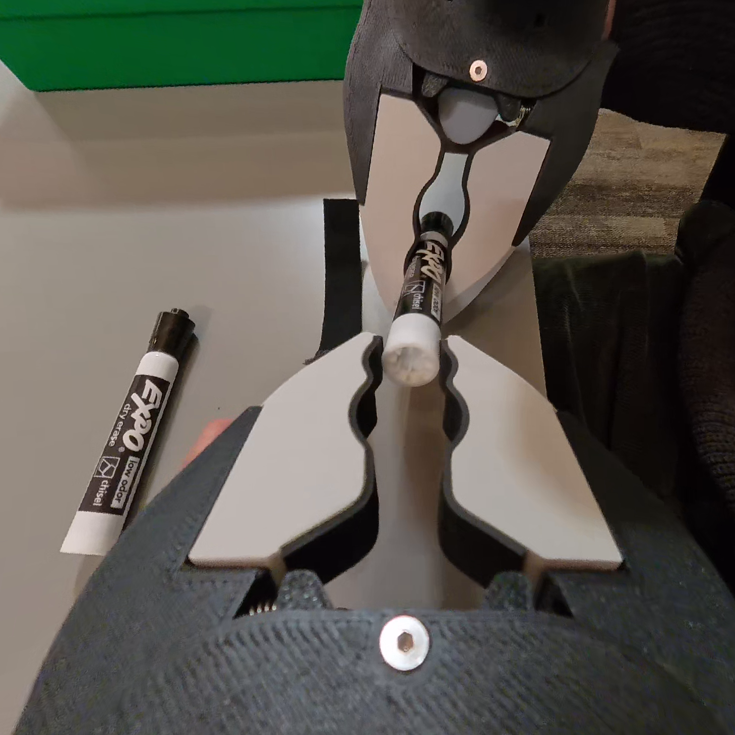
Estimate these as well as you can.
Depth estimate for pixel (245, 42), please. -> Around 318 mm.
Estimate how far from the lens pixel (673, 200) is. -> Around 1144 mm.
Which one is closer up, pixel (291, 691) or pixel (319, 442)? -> Pixel (291, 691).
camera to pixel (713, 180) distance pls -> Around 331 mm.
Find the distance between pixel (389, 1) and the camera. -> Around 134 mm.
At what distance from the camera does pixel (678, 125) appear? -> Around 229 mm.
